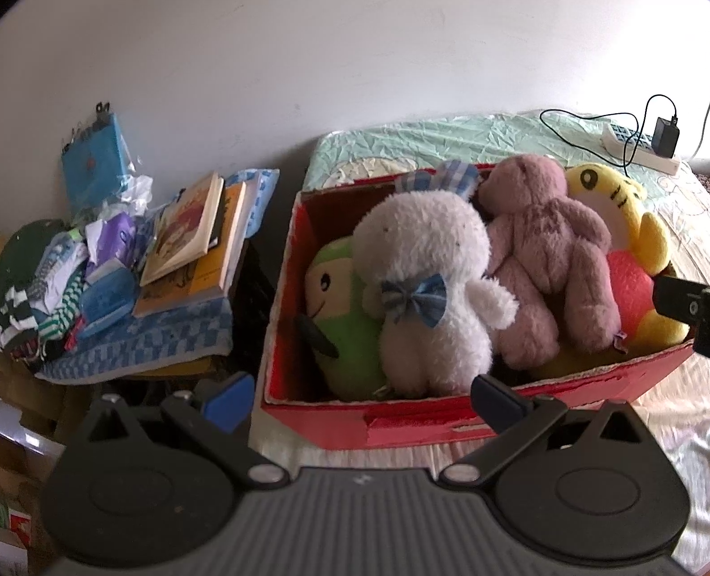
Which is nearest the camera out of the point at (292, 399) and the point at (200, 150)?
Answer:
The point at (292, 399).
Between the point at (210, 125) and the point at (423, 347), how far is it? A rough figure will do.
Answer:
65 cm.
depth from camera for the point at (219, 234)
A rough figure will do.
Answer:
48 cm.
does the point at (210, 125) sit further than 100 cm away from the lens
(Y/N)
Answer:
N.
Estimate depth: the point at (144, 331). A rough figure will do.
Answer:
42 cm.
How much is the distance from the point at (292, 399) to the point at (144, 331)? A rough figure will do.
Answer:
35 cm.
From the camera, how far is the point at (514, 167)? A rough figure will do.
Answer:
20 cm.
